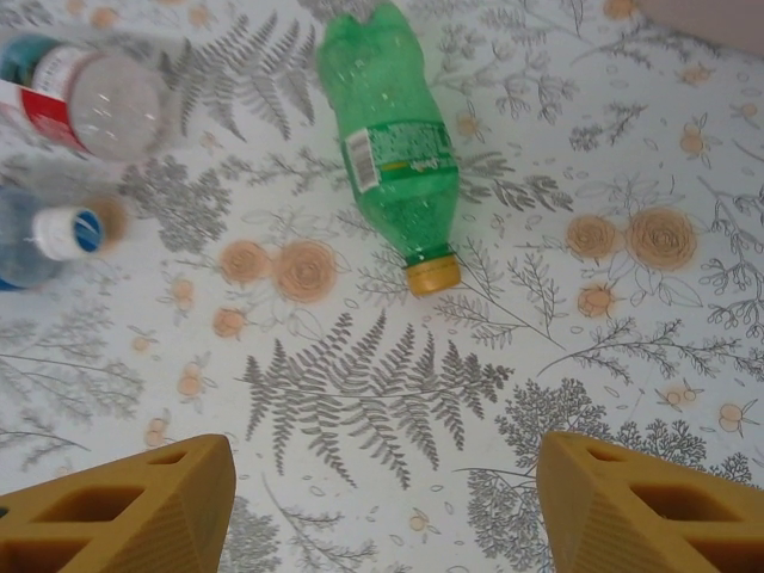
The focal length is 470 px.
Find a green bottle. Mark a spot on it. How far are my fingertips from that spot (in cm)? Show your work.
Where the fingertips would meet: at (386, 456), depth: about 9.4 cm
Green bottle: at (394, 143), depth: about 24.2 cm
Forward = object depth - fingertip depth = 24.2 - 9.4 = 14.8 cm
Right of the fingertips: about 0.5 cm
Down from the fingertips: about -10.7 cm
Straight-line distance = sqrt(forward^2 + right^2 + down^2) = sqrt(14.8^2 + 0.5^2 + (-10.7)^2) = 18.3 cm
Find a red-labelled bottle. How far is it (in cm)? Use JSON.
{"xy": [84, 97], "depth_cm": 25.6}
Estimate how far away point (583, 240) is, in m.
0.282
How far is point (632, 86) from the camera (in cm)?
30.0
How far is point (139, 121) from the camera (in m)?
0.274
